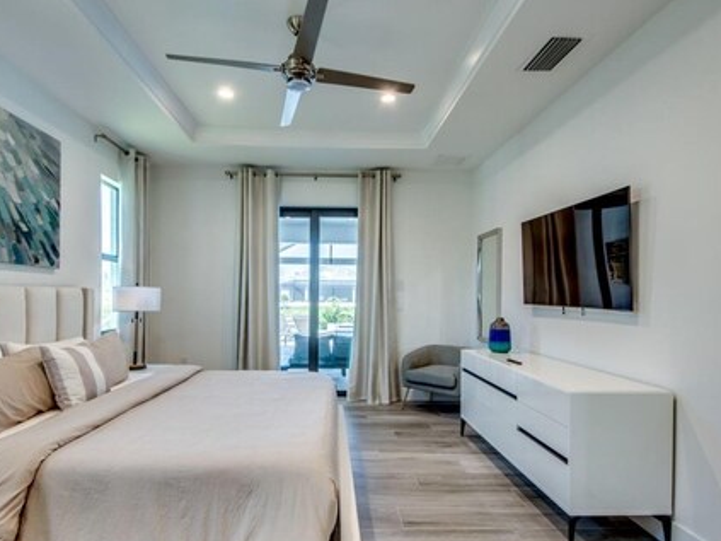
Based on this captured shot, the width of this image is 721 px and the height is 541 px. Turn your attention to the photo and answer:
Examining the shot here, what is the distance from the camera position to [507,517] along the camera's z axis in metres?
2.62

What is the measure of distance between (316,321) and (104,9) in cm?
369

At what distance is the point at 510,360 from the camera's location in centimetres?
331

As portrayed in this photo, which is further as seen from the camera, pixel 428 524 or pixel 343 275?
pixel 343 275

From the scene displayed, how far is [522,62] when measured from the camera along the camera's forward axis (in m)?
2.85

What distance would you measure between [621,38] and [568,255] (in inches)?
51.3

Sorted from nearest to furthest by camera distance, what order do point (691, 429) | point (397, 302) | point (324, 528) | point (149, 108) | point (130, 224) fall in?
point (324, 528) < point (691, 429) < point (149, 108) < point (130, 224) < point (397, 302)

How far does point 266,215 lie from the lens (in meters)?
5.13

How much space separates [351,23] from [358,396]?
3.82m

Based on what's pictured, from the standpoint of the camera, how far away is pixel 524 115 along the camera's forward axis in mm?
3740

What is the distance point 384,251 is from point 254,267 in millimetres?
1484

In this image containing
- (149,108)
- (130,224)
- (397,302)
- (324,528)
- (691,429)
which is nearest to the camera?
(324,528)

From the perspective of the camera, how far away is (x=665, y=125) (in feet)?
7.83

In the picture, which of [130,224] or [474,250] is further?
[474,250]

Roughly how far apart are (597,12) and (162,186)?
4524 millimetres

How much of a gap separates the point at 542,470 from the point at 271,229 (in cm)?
361

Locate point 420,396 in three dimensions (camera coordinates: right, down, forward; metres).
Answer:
(0.67, 1.44, 5.26)

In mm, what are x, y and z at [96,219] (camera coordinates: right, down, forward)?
(-2323, -451, 3876)

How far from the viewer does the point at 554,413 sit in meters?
2.47

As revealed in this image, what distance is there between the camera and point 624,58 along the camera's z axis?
8.76 ft

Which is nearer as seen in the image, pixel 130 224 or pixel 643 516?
pixel 643 516

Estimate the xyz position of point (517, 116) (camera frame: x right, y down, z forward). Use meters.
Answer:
(1.28, -1.27, 3.77)

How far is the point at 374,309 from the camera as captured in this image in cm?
517
